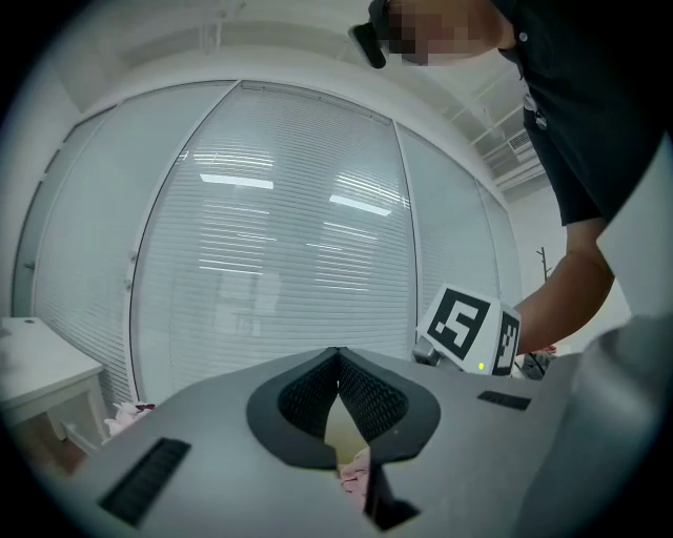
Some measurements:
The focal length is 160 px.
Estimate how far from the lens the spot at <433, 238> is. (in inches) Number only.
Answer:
29.3
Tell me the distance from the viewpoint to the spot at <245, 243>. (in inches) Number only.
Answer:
18.3
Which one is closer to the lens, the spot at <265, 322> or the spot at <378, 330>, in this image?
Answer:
spot at <265, 322>
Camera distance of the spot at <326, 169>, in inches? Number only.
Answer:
23.8
